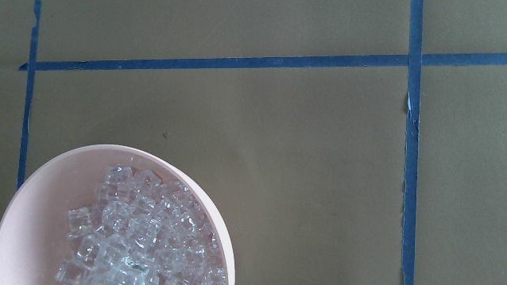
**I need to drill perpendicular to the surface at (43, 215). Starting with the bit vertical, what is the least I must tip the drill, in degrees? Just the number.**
79

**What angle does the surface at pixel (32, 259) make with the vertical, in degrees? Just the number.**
8

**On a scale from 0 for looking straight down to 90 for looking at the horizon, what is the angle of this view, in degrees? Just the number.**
14

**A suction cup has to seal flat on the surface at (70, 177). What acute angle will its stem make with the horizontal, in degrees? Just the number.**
16

